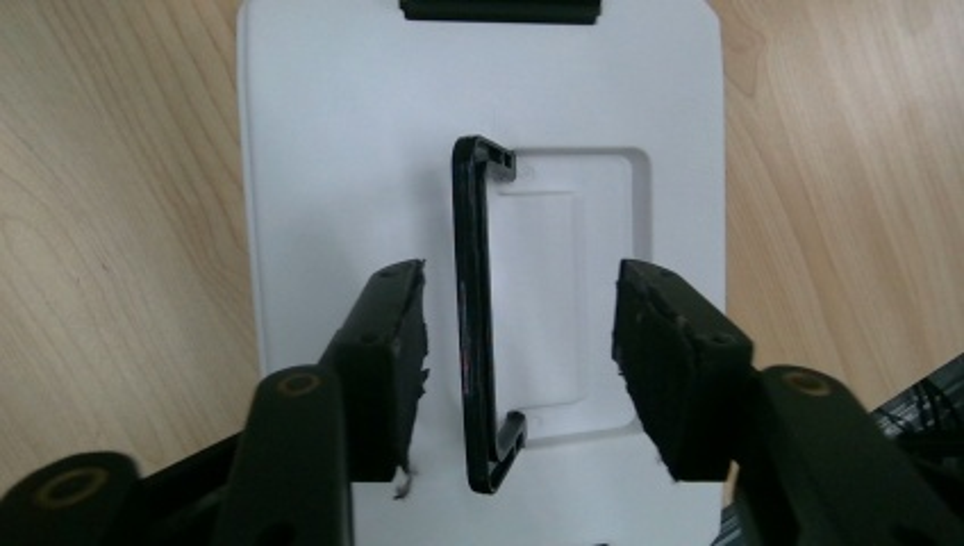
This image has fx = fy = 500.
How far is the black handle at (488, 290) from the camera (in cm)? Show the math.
Physical size ≈ 10.3 cm
Edge pixels: (482, 136), (497, 491)
Apparent size = √((497 − 482)² + (491 − 136)²) = 355 px
Depth = focal length × physical size ÷ apparent size = 500 × 10.3 ÷ 355 = 14.5 cm
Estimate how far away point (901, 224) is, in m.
0.24
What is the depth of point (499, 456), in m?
0.15
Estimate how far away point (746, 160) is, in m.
0.22
